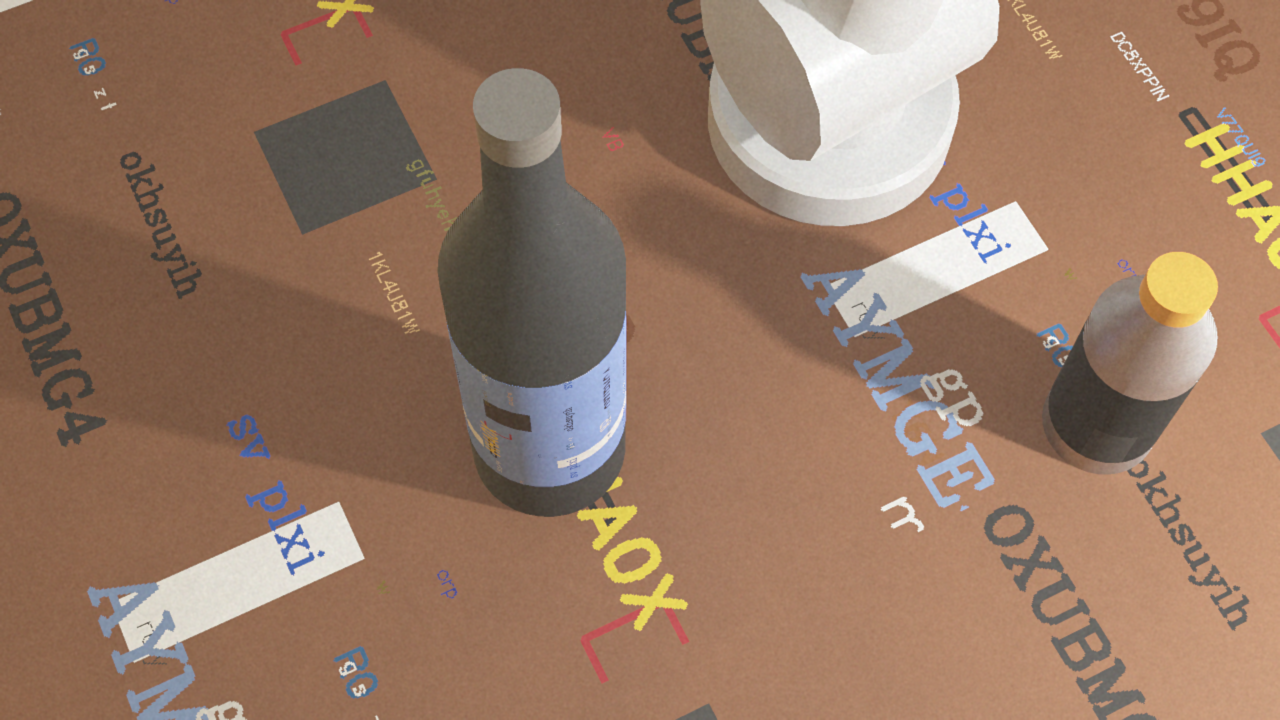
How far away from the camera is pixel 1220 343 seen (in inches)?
35.91

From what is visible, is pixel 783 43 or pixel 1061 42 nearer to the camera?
pixel 783 43

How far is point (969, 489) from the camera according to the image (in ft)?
2.88

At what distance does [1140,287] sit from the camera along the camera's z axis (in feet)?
2.53

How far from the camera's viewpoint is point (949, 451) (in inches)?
34.84

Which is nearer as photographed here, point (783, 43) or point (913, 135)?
point (783, 43)

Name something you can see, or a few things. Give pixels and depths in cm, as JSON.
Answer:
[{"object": "bottle", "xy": [1133, 365], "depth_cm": 78.4}]

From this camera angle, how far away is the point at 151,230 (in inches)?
36.84

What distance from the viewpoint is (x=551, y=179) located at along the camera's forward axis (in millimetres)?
639

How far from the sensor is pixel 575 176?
952 millimetres

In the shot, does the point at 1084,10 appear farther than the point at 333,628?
Yes

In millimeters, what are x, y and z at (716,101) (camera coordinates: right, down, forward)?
(40, -136, 934)

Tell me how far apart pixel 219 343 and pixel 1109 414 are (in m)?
0.44

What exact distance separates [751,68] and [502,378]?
0.24 m

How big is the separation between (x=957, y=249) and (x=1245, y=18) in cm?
22.9

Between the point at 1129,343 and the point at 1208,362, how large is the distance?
4.0 cm

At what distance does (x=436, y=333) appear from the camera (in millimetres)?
911

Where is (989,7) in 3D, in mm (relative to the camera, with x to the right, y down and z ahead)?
(169, -170, 859)
